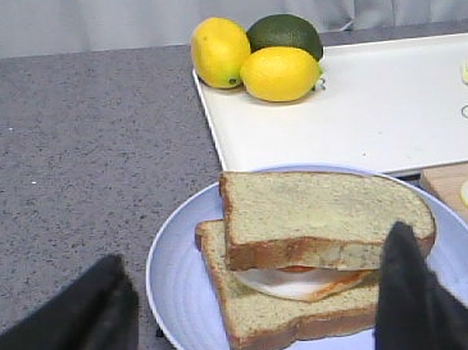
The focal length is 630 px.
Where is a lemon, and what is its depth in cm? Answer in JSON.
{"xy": [221, 48], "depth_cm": 64.9}
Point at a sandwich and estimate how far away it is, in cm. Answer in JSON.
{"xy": [291, 253], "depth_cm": 38.3}
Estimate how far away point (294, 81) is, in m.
0.641
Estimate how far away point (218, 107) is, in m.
0.653
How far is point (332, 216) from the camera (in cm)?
41.3
